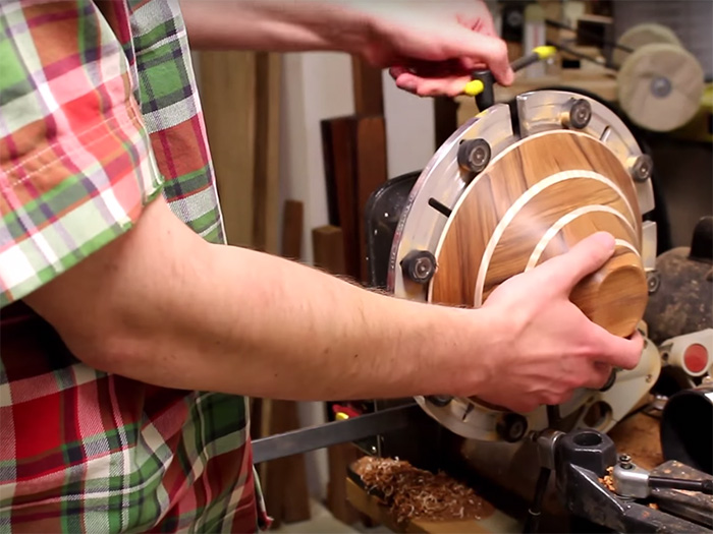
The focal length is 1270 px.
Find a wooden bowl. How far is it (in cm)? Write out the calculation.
Location: (547, 226)
Edges: (445, 228), (641, 226)
Size in pixels = sqrt((641 - 445)^2 + (228 - 226)^2) = 196 px
True size: about 19.0 cm
Depth = focal length * true size / size in pixels = 1270 * 19.0 / 196 = 123.1 cm
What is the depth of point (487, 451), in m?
1.360
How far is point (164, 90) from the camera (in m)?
1.070
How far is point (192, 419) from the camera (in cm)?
110.3
